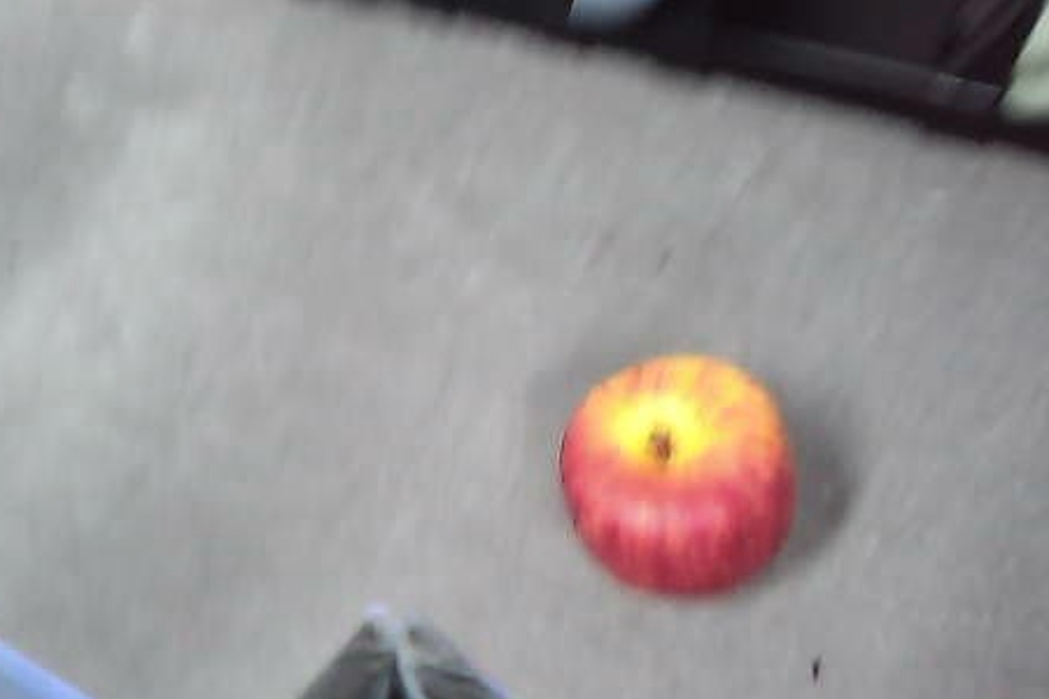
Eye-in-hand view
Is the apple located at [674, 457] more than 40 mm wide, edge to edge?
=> Yes
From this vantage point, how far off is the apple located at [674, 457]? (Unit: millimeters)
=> 309
